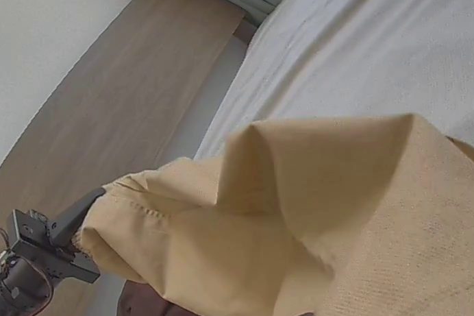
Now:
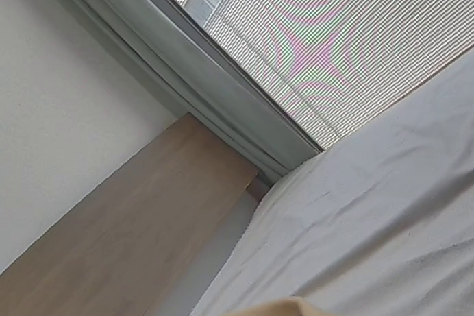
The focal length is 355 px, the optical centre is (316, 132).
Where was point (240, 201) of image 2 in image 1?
[231, 44]
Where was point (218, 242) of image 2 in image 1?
[216, 84]
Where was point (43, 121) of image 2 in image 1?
[23, 3]
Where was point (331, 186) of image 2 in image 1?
out of view
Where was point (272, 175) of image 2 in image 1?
[258, 14]
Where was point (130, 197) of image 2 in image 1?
[123, 53]
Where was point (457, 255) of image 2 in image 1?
out of view
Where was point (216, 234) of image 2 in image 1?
[212, 76]
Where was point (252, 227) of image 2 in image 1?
[246, 60]
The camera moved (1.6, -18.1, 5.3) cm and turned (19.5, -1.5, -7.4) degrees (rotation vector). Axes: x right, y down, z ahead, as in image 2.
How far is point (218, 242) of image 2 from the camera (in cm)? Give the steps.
Match in image 1: (216, 84)
Lens distortion: too large to triangulate
Depth ≈ 122.2 cm
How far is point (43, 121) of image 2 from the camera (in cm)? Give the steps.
Match in image 1: (23, 3)
Lens distortion: too large to triangulate
Depth ≈ 108.1 cm
